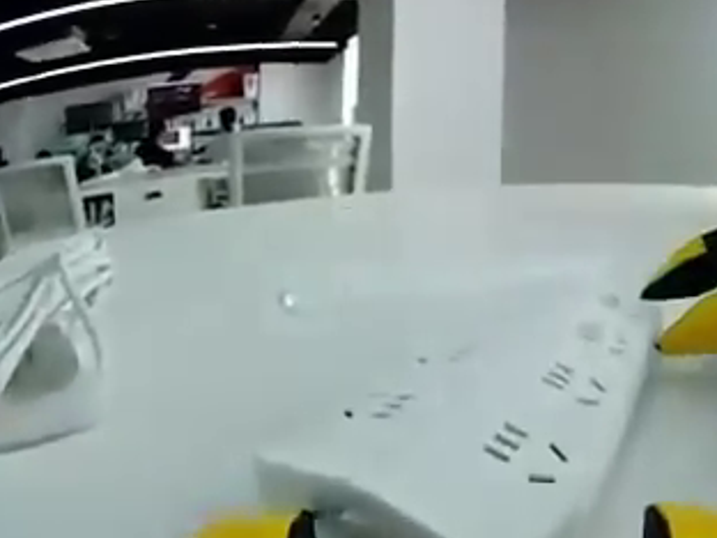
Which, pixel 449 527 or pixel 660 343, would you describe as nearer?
pixel 449 527

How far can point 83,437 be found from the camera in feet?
0.61

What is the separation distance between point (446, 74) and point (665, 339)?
2.54 meters

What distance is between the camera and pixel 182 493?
6.06 inches

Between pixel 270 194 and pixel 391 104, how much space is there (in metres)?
1.24

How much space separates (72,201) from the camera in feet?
5.78

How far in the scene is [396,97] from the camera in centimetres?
243.1

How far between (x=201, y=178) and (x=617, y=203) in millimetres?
1822

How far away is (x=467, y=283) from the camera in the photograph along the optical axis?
354 millimetres

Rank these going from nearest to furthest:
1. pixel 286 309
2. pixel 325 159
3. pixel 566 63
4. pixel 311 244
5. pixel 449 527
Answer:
pixel 449 527 < pixel 286 309 < pixel 311 244 < pixel 325 159 < pixel 566 63

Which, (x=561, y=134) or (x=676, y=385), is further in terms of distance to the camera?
(x=561, y=134)

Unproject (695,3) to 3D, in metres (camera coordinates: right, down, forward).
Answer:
(1.632, -1.428, 1.786)

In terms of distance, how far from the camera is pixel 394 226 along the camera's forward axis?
577 millimetres

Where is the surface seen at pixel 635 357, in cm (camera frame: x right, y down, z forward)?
(11.4, 3.7, 17.6)

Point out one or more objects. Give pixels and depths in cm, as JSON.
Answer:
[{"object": "white pillar", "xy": [435, 33], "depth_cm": 239.7}, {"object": "white power strip", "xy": [479, 435], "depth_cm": 11.9}]

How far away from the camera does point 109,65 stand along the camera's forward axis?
15.442 feet

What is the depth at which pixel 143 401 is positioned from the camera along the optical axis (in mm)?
217

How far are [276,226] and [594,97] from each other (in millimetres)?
2638
